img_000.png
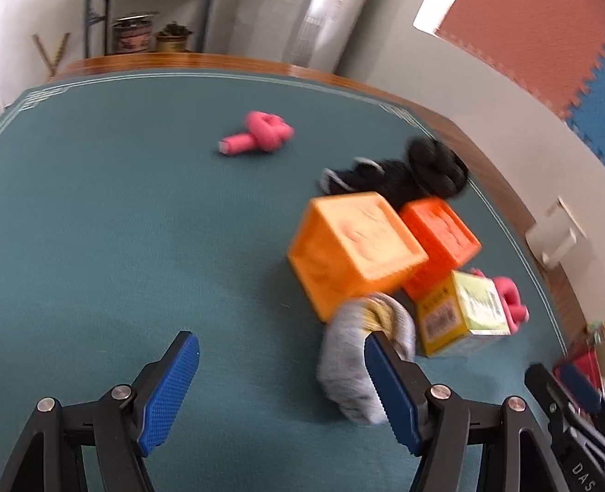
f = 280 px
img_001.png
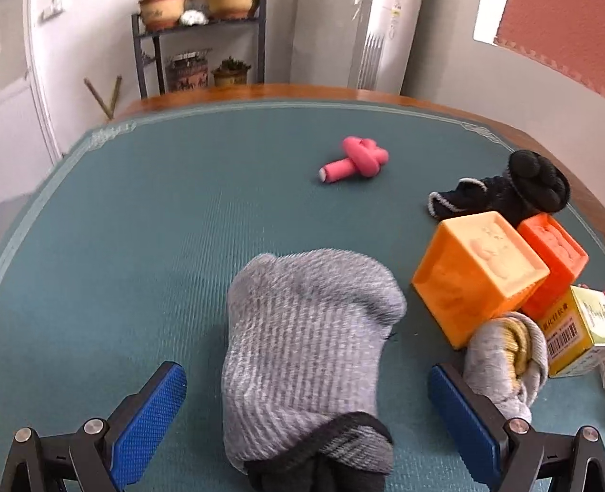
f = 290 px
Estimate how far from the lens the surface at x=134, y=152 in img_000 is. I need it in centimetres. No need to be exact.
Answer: 21
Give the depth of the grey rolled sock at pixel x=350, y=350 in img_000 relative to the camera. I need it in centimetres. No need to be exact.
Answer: 12
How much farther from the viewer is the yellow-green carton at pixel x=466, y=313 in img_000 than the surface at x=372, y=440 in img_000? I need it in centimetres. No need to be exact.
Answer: 2
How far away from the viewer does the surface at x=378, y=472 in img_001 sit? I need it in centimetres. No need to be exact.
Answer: 8
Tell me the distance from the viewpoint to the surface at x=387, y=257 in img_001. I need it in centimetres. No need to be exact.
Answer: 20
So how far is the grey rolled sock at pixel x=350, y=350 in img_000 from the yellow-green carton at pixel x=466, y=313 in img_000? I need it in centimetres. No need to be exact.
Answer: 8
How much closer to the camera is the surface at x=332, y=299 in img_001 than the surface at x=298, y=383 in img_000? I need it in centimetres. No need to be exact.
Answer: 3
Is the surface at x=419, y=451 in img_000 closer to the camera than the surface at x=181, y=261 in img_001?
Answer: yep
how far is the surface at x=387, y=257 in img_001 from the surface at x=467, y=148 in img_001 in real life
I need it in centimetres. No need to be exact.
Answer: 31
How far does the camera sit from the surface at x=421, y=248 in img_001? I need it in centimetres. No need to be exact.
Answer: 21
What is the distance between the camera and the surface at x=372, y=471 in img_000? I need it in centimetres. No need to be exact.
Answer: 12
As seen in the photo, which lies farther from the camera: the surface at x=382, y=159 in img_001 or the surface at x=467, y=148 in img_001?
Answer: surface at x=467, y=148 in img_001
